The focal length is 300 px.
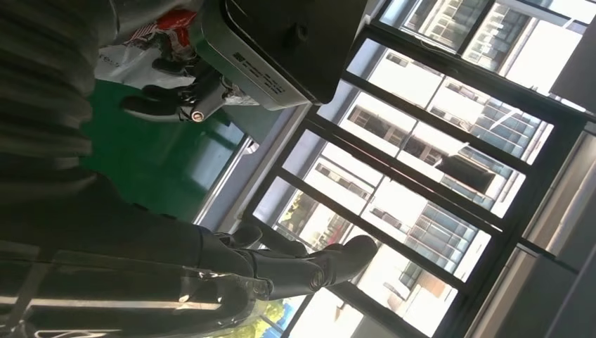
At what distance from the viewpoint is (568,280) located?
1341 millimetres

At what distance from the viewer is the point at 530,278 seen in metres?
1.423

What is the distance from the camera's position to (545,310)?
1350mm

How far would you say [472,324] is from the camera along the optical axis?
58.29 inches
